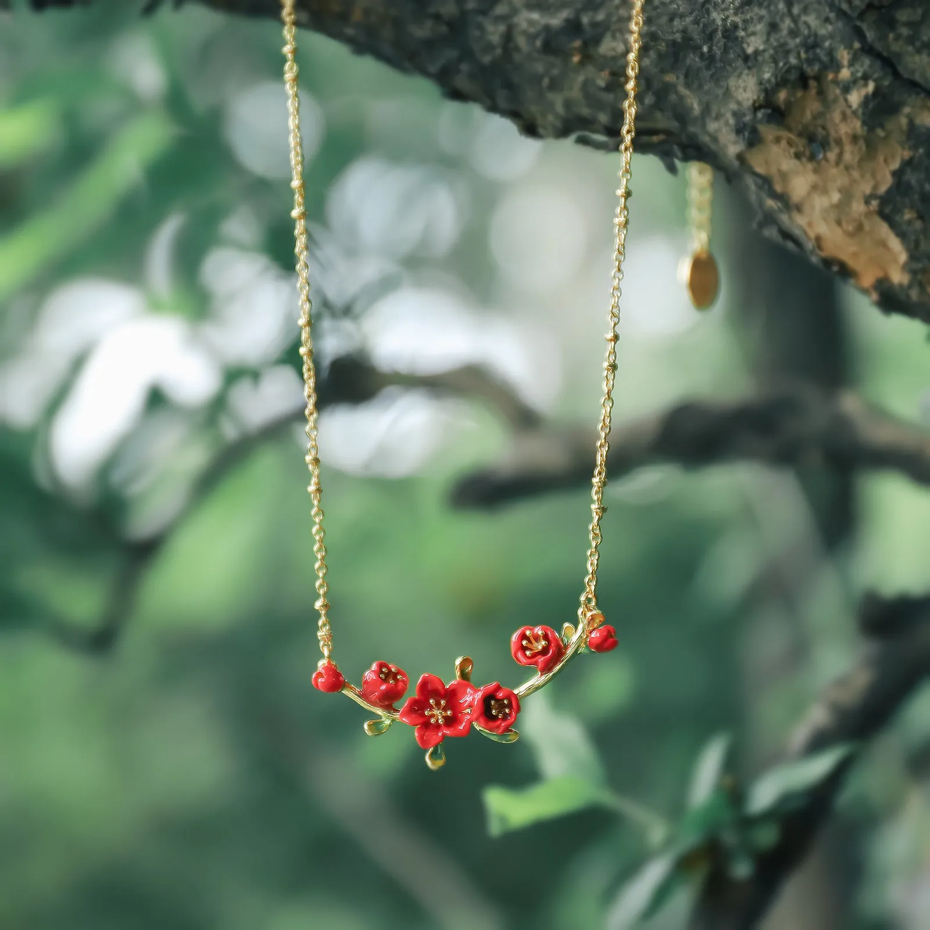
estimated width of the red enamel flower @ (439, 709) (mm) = 11
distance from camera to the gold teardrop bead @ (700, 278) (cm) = 25.8
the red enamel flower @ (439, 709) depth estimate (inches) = 8.9
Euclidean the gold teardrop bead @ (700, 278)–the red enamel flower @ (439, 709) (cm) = 8.8
